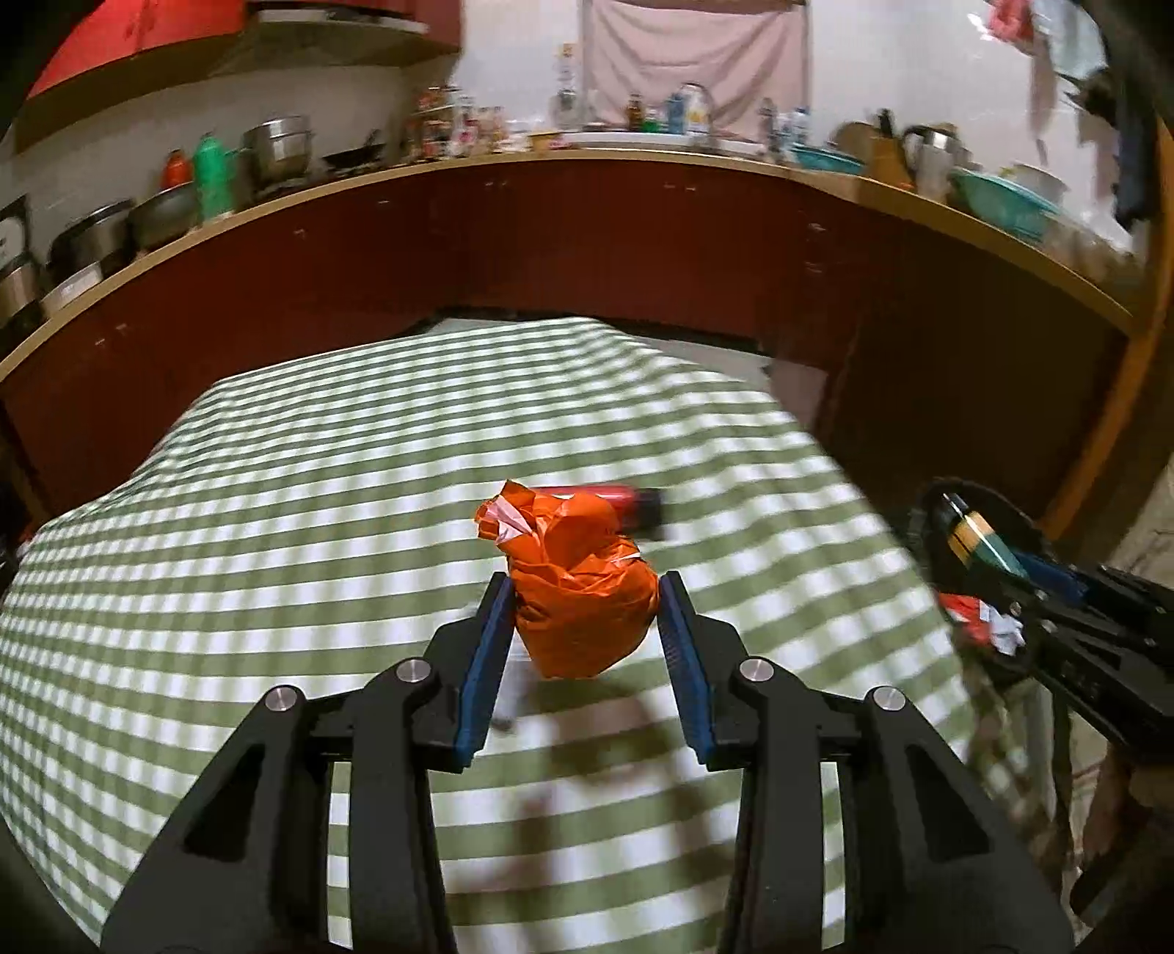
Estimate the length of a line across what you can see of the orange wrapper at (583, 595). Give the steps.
Real size ~ 5.8 cm
Edge pixels: (532, 490), (615, 661)
Size in pixels = sqrt((615 - 532)**2 + (661 - 490)**2) = 190 px
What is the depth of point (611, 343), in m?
0.427
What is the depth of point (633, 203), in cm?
144.5
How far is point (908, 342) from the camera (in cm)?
50.7
